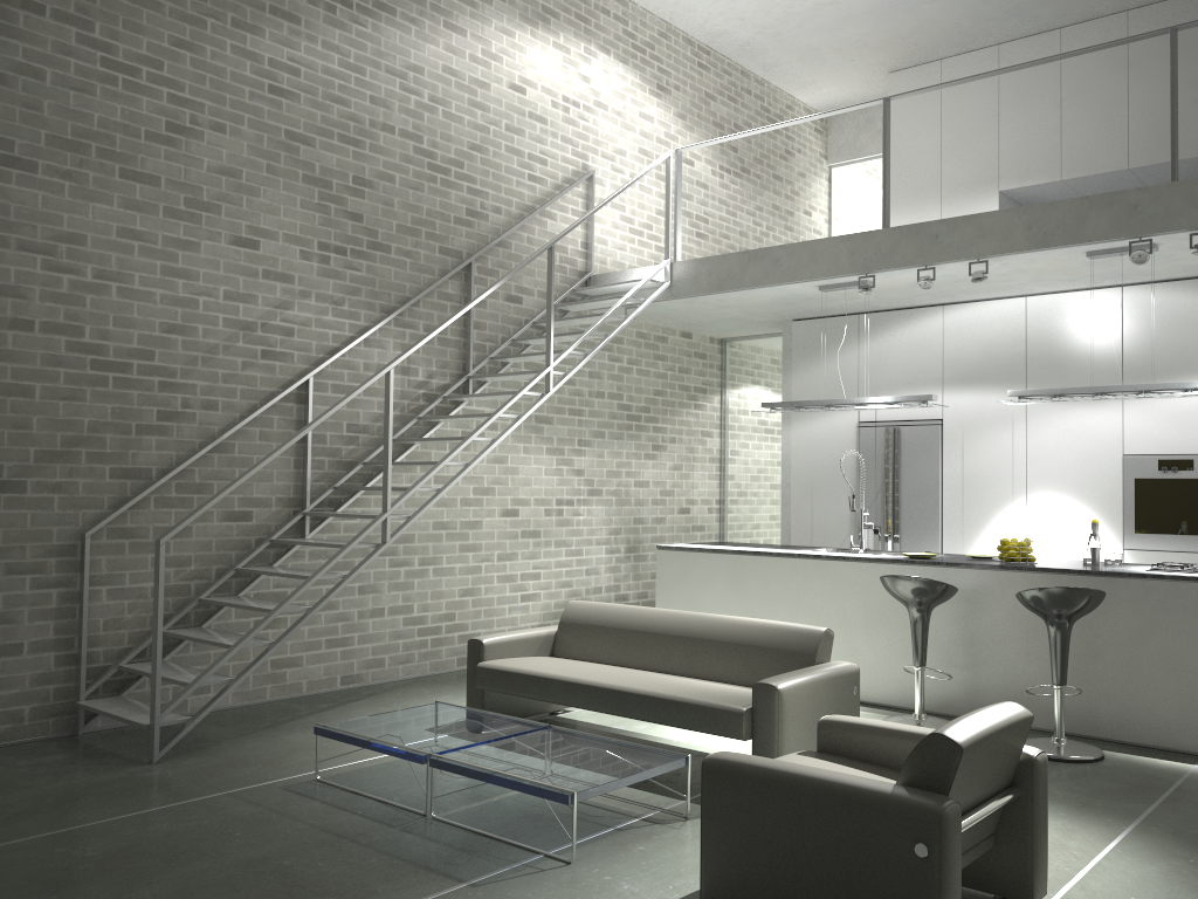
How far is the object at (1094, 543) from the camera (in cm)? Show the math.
Endpoints: (1092, 519), (1095, 567)
Physical size ≈ 31.0 cm
Size in the image = √((1095 - 1092)² + (567 - 519)²) = 48 px
Focal length ≈ 1040 px
Depth = focal length × physical size / size in the image = 1040 × 31.0 / 48 = 671.7 cm
